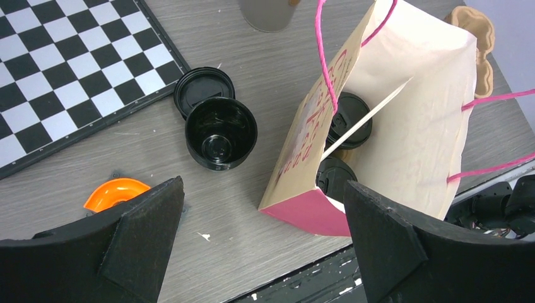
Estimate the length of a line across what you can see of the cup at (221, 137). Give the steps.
True size ≈ 9.2 cm
Opposite edges: (221, 97), (221, 170)
Size in the image = 170 - 97 = 73 px
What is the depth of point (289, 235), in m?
0.45
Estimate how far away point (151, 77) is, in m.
0.44
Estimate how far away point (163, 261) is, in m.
0.12
